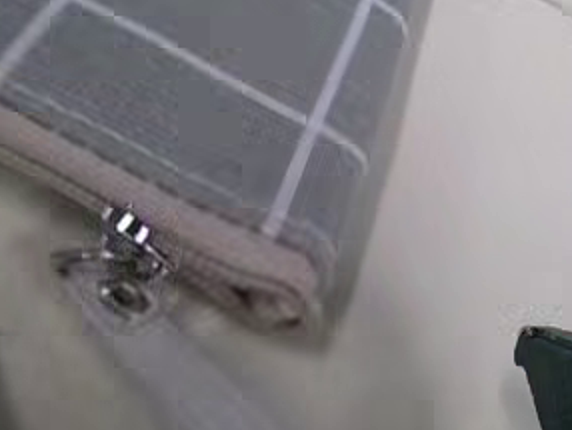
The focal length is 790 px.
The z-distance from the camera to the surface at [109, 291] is 0.107 m.
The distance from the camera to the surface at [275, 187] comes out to 0.110 m.
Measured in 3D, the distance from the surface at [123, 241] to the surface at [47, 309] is 0.014 m.
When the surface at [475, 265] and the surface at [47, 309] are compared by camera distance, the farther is the surface at [475, 265].
